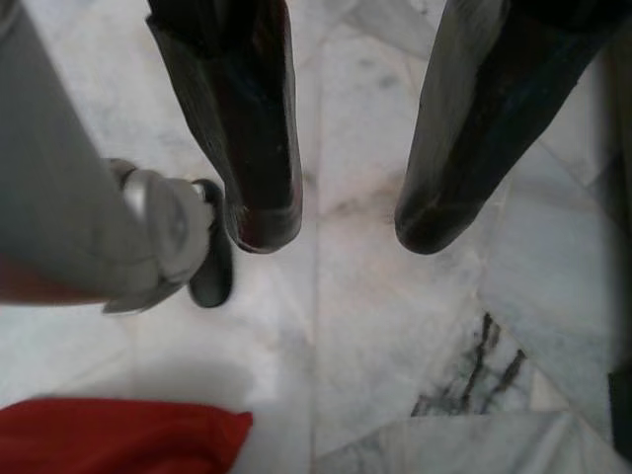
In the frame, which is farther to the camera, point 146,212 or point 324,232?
point 324,232

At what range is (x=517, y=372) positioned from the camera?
622mm

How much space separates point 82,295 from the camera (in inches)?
7.66

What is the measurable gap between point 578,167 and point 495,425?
466mm

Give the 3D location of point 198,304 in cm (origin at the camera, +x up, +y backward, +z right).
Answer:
(-9.3, -57.3, -17.6)

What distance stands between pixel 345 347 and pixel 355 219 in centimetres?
19.7

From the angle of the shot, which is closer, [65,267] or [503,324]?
[65,267]

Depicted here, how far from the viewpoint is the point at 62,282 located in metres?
0.18

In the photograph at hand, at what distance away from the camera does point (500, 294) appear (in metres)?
0.63

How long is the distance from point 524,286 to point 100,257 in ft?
2.08

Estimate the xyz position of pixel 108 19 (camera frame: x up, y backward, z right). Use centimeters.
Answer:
(35.1, -60.9, -33.3)

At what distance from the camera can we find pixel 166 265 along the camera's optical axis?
268 mm

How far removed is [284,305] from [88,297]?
40.4cm

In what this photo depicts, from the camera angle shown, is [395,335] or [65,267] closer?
[65,267]

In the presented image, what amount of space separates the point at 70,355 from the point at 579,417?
790mm

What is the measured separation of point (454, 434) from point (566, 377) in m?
0.21

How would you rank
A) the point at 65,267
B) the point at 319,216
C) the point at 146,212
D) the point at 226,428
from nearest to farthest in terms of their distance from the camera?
the point at 65,267, the point at 146,212, the point at 226,428, the point at 319,216

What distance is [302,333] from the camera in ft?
1.94

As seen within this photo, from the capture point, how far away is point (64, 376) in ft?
1.81

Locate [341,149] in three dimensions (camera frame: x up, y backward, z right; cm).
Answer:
(14.7, -62.6, 3.5)

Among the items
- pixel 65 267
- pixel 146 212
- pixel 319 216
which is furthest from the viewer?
pixel 319 216

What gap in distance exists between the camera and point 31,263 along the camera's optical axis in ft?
0.52

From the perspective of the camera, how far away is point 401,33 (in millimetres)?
658
